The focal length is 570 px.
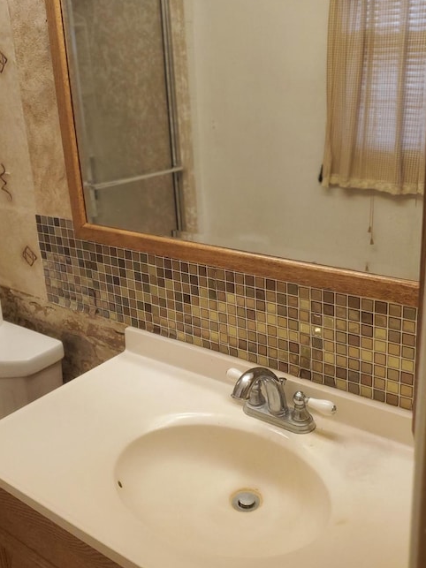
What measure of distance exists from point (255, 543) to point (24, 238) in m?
1.01

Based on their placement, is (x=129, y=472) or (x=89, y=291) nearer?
(x=129, y=472)

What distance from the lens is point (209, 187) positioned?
119cm

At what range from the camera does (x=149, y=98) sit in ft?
3.98

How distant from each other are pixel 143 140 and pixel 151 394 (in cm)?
56

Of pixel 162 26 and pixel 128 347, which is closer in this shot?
pixel 162 26

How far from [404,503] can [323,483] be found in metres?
0.13

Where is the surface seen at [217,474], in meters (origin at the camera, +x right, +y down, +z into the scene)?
(0.01, 0.36, 1.10)

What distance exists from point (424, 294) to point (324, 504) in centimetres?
72

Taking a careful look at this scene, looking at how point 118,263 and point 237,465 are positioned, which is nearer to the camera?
point 237,465

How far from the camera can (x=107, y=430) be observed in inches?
43.1

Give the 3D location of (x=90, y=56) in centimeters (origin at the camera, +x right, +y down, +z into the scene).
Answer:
(-28, -52, 126)

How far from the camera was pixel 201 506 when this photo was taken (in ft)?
3.36

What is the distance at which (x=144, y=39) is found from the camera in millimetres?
1176

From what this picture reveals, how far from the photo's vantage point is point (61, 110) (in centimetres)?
130

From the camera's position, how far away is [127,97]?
49.1 inches

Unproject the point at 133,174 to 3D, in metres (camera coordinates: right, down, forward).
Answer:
(-0.18, -0.25, 1.29)

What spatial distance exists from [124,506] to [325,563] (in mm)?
318

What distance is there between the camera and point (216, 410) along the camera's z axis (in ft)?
3.76

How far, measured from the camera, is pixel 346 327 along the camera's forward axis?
1044 mm

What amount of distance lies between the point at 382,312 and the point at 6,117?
1.06 metres
